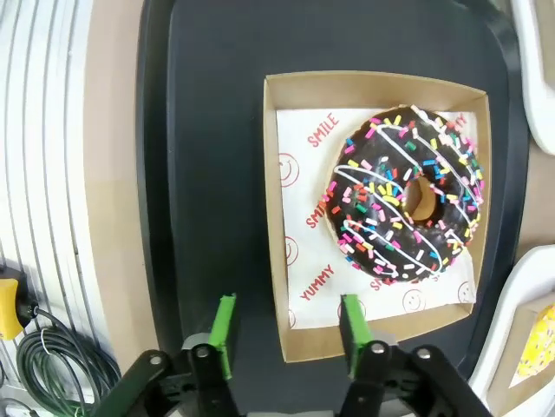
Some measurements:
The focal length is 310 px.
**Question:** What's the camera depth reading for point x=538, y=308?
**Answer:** Roughly 21.0cm.

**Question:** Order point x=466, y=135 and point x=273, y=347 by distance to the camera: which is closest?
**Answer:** That would be point x=466, y=135.

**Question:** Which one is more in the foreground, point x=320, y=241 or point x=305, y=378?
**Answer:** Point x=320, y=241, I think.

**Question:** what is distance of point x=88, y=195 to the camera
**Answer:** 16.1cm.

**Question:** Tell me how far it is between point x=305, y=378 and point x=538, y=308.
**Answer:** Somewhere around 22.5cm.

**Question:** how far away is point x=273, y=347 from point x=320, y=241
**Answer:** 8.1cm

